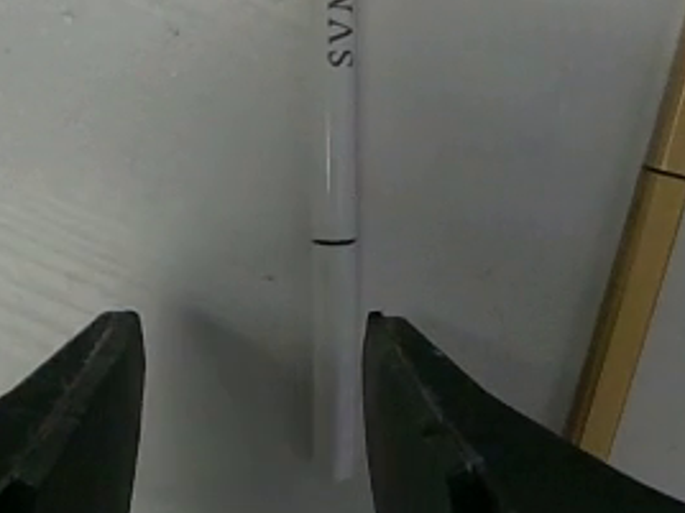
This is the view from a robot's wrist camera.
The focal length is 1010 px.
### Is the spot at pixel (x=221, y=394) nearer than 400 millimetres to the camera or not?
Yes

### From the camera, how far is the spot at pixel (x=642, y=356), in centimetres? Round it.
The camera is 17 centimetres from the spot at pixel (x=642, y=356).

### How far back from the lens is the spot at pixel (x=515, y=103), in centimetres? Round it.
Around 16 centimetres.

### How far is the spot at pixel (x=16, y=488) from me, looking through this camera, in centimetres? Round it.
I'd say 8 centimetres.

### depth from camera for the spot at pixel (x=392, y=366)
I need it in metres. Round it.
0.12 metres or so.

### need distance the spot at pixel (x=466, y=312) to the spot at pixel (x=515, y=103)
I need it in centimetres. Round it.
3 centimetres or so.

